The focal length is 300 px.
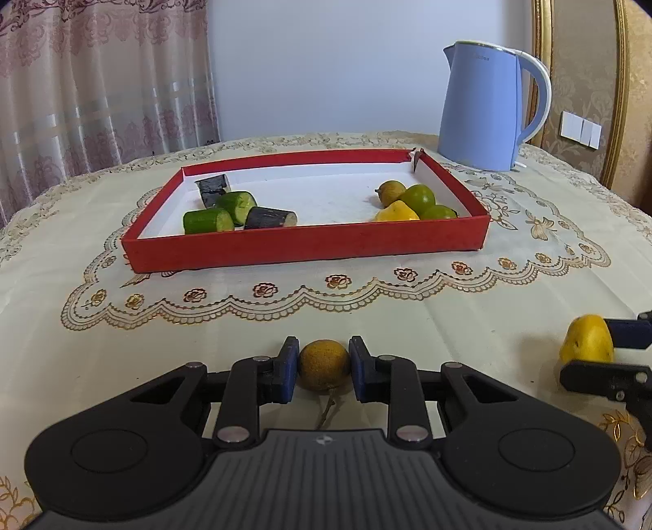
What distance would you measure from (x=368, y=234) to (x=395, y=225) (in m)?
0.022

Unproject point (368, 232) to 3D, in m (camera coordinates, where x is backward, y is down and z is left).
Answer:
(-0.224, -0.029, -0.033)

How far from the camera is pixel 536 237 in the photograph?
27.5 cm

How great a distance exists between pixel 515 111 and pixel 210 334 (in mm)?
558

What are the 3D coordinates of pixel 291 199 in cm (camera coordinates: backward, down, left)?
(-32.7, -7.8, 3.5)

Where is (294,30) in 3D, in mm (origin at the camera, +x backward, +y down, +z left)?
(-894, -918, 113)

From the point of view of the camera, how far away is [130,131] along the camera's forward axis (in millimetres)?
781

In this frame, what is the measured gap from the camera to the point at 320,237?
223 millimetres

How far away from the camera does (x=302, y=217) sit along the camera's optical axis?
0.970 feet

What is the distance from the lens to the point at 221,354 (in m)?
0.169

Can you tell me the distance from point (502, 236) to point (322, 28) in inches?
42.08

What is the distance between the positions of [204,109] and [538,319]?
138.5 centimetres

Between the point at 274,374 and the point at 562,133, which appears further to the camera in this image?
the point at 562,133

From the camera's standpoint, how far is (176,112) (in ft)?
3.273

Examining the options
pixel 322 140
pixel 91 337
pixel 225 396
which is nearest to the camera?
pixel 225 396

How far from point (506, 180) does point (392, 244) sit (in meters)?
0.330

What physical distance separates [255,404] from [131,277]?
8.38 inches

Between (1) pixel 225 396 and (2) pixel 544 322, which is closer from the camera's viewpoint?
(1) pixel 225 396

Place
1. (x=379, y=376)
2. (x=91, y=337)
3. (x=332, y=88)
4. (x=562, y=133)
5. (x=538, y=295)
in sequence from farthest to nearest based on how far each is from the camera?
1. (x=332, y=88)
2. (x=562, y=133)
3. (x=538, y=295)
4. (x=91, y=337)
5. (x=379, y=376)

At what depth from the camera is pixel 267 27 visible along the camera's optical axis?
2.959 feet

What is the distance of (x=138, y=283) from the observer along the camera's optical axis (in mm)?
219

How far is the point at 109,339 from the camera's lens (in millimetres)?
172

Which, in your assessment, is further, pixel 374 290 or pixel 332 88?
pixel 332 88
